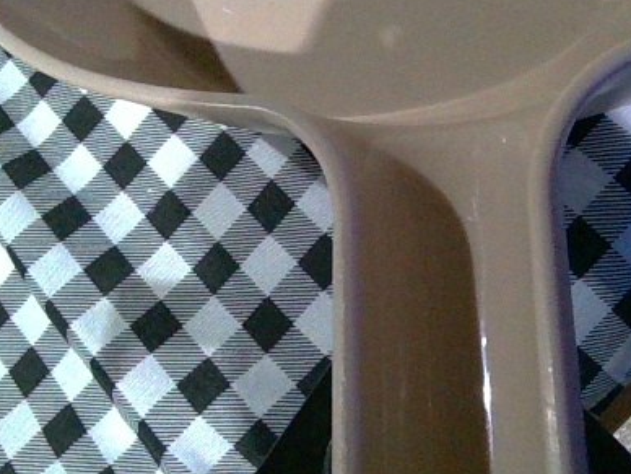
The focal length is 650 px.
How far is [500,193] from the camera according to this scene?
0.084m

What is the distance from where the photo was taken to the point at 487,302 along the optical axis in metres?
0.083

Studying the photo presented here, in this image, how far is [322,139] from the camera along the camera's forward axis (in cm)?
9.1

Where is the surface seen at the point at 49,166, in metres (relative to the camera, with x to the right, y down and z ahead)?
(-0.072, -0.019, 0.185)

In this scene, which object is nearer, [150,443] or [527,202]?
[527,202]

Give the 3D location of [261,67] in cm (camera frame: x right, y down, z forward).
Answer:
(-1.4, -4.3, 16.8)

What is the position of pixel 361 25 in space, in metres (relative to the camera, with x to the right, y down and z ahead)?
(0.012, -0.053, 0.162)

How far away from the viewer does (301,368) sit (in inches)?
5.91

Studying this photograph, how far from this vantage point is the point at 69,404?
0.569 ft

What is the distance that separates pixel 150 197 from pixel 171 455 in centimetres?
6.5

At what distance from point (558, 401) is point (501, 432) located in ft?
0.033

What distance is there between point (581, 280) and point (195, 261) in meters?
0.092

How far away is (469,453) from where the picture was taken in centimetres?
8.0

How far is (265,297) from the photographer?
0.157m

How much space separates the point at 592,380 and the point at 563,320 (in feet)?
0.273

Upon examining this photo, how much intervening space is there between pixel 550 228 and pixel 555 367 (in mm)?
16

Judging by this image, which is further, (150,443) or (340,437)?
(150,443)

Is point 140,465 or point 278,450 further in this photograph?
point 140,465

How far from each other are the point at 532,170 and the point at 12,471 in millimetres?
157

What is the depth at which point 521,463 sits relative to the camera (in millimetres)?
74

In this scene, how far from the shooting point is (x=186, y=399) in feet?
0.516
